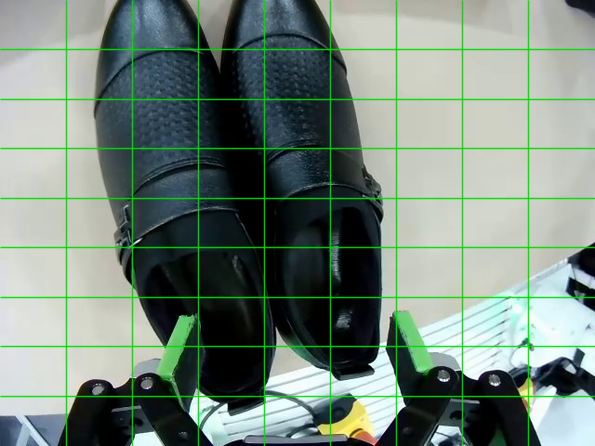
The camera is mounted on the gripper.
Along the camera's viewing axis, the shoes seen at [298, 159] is 16.0 cm out.
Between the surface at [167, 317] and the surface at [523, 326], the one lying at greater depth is the surface at [523, 326].
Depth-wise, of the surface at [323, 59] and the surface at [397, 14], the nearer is the surface at [323, 59].
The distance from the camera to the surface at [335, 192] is 15.5 cm.
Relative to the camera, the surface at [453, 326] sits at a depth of 54.2 cm.
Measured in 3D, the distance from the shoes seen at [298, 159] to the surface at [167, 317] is 10.3 cm.
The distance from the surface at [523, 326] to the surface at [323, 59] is 68.4 cm.
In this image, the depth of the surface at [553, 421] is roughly 198.5 cm.
